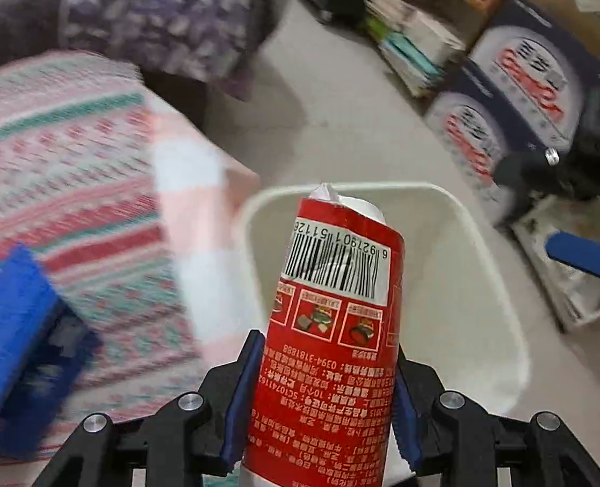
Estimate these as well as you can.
How far into the scene is the white bin at (500, 289), counting from the camera? Round it. Not visible? Then just say 'none'. roughly 27 cm
